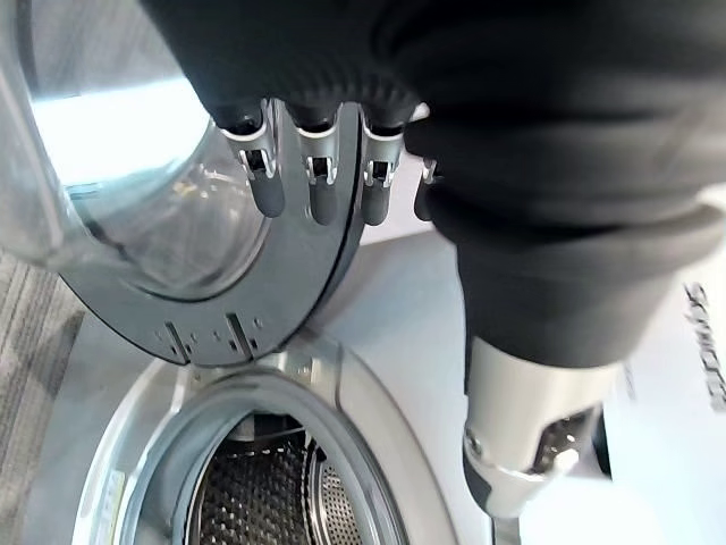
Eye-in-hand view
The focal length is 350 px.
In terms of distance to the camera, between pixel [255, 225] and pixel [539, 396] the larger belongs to pixel [255, 225].
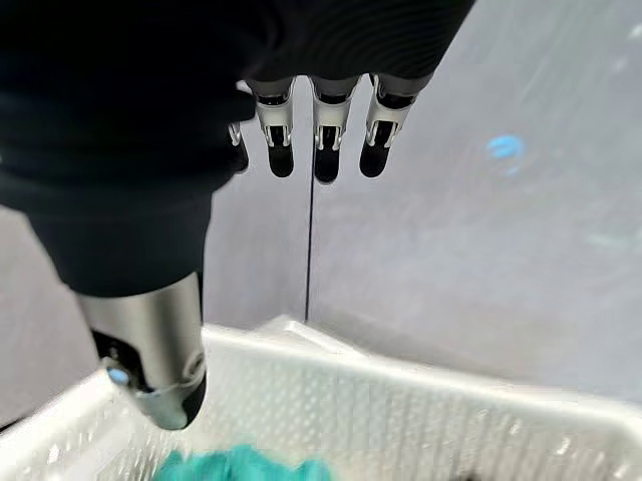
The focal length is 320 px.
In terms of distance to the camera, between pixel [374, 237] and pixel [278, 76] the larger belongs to pixel [374, 237].
